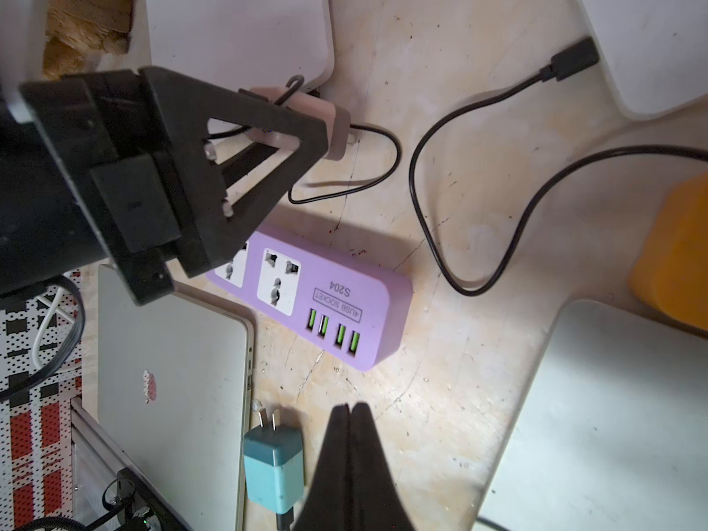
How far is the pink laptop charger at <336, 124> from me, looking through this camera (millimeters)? 163
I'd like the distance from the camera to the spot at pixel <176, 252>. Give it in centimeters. 11.0
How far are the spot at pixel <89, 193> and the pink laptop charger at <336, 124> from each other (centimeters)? 11.7
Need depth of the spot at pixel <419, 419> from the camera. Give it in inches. 7.0
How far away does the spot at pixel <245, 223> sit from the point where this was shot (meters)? 0.125
